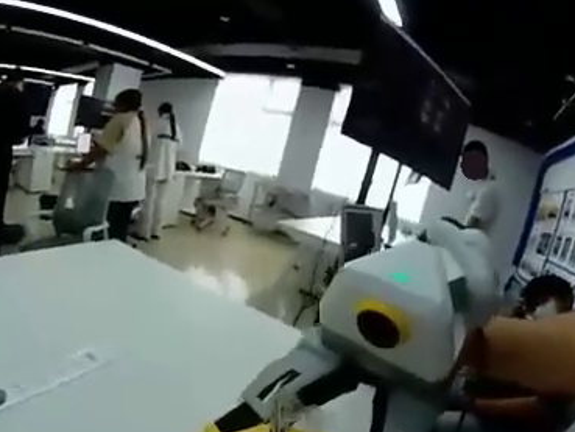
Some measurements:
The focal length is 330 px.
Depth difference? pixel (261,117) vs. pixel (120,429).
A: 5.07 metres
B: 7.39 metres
A
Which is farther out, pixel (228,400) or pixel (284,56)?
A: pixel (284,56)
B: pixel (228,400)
A
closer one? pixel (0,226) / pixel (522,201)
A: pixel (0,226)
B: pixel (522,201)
A
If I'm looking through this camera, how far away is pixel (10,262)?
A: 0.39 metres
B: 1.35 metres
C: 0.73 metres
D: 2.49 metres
C
